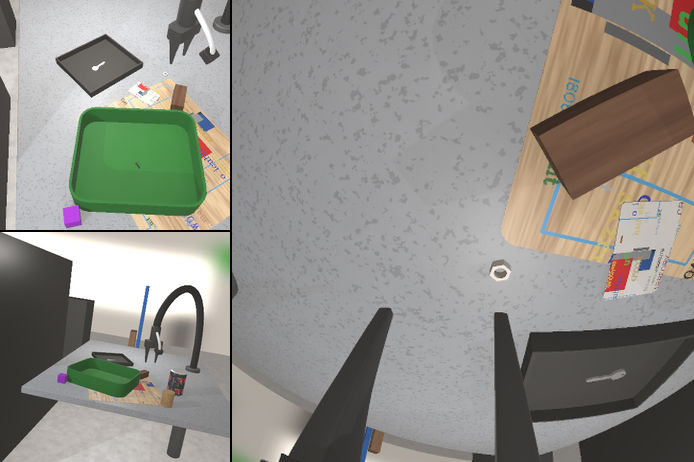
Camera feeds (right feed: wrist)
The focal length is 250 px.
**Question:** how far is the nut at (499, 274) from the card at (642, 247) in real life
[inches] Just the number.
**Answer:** 4.2

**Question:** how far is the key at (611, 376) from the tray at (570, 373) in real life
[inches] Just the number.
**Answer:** 2.4

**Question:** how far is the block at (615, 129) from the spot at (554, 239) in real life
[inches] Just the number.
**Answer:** 3.3

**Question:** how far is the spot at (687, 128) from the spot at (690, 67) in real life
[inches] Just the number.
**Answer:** 2.2

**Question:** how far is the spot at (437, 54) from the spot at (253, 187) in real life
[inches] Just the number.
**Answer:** 7.1

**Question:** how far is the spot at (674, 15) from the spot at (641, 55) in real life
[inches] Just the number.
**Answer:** 1.7

